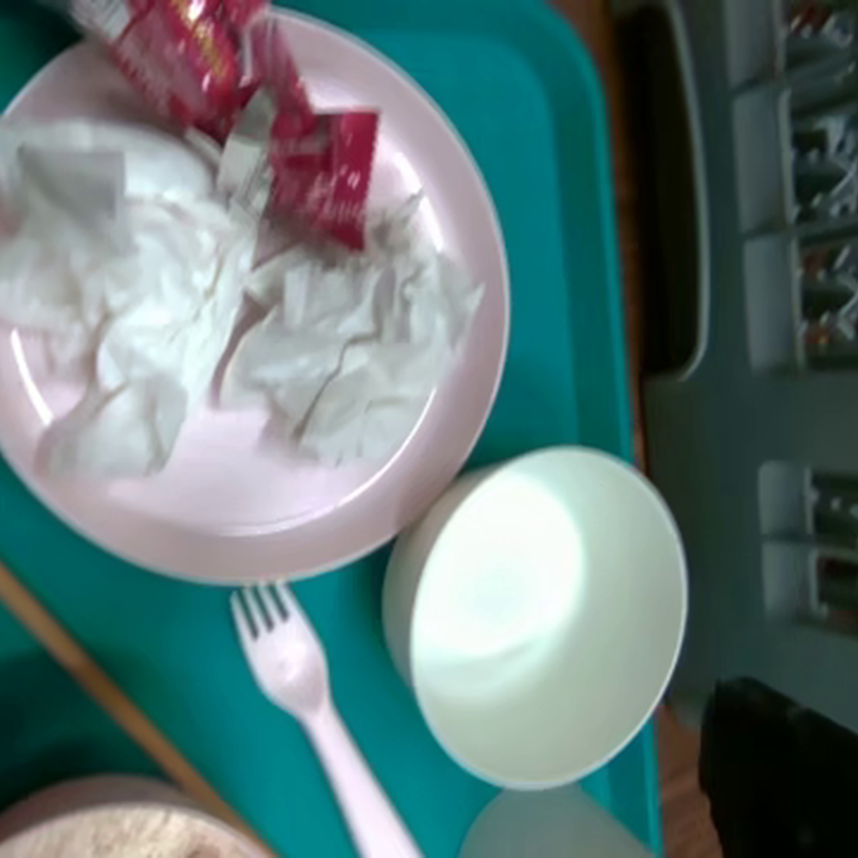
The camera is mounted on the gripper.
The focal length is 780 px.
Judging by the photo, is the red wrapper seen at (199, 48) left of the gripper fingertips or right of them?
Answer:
left
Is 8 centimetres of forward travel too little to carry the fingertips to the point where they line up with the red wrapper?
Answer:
yes
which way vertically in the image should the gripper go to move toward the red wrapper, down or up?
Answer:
up
